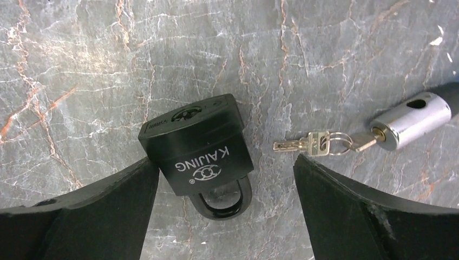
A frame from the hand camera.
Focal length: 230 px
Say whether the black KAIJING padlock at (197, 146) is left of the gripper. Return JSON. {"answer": true}
